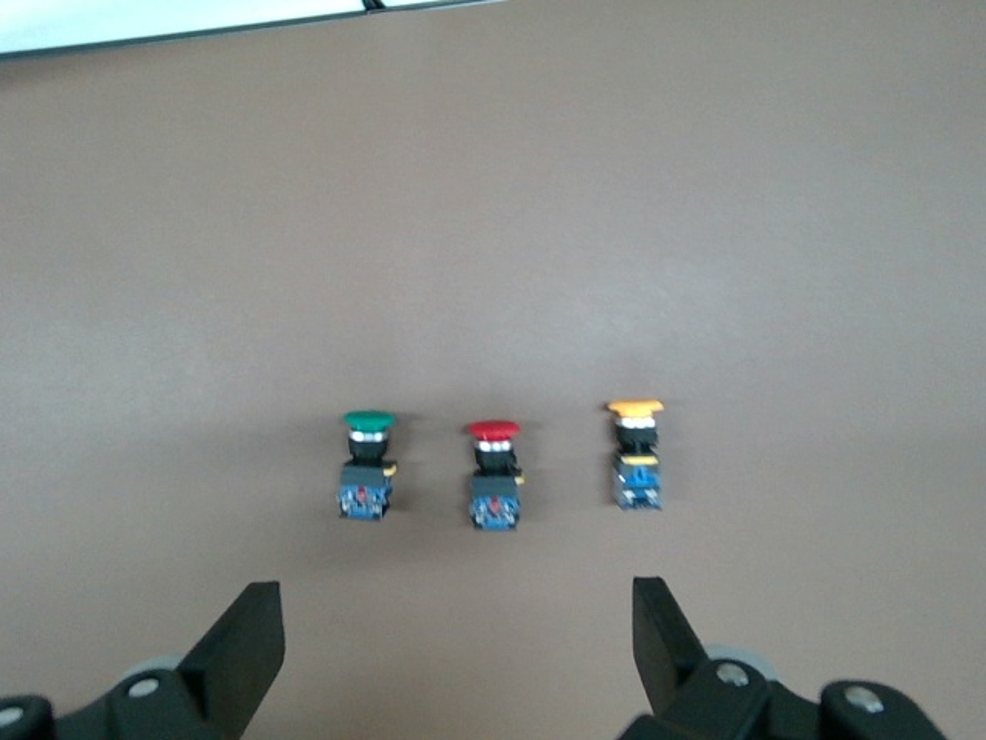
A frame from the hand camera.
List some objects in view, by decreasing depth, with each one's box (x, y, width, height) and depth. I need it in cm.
green-topped toy figure: [337, 410, 60, 111]; 44.3 cm
red-topped toy figure: [468, 419, 56, 111]; 44.0 cm
yellow-topped toy figure: [607, 399, 57, 110]; 42.8 cm

